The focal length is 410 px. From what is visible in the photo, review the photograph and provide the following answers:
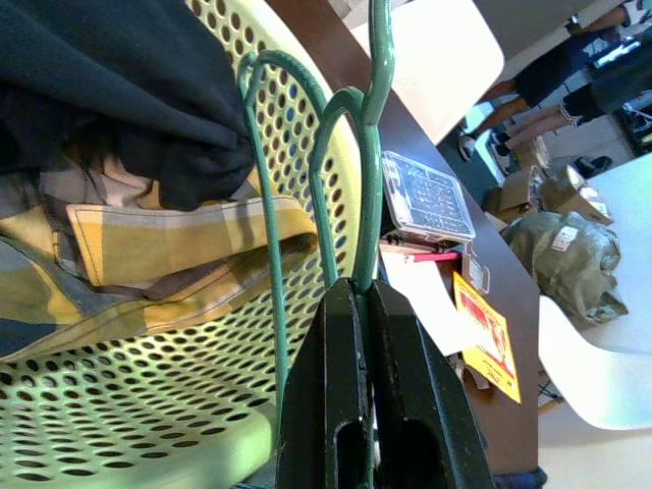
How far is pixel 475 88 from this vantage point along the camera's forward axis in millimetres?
1025

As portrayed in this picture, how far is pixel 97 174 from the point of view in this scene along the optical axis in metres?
0.218

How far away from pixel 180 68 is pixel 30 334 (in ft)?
0.453

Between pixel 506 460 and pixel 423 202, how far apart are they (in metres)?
0.292

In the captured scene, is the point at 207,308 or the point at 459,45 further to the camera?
the point at 459,45

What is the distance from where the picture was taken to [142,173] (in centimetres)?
22.1

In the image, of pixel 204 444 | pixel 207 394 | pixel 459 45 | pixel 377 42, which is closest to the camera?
pixel 377 42

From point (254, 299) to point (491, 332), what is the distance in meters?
0.347

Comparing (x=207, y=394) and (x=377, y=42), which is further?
(x=207, y=394)

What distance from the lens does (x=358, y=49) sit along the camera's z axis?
1.914 ft

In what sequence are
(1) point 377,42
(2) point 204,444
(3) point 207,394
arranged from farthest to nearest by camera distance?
(3) point 207,394, (2) point 204,444, (1) point 377,42

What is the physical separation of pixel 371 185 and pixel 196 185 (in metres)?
0.155

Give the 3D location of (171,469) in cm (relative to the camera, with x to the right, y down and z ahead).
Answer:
(-4.8, 7.3, 12.8)

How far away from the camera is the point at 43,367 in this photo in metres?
0.190

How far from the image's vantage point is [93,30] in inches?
6.37

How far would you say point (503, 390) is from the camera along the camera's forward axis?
1.489 feet

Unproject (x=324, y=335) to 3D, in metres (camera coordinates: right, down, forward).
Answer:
(0.000, 0.019, 0.079)

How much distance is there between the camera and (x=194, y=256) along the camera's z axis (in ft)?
0.745

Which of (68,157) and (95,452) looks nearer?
(95,452)

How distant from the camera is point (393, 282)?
41.4 centimetres

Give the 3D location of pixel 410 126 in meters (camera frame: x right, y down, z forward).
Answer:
(0.130, -0.169, 0.620)

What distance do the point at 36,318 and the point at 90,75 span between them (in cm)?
10.9

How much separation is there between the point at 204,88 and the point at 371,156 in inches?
5.64
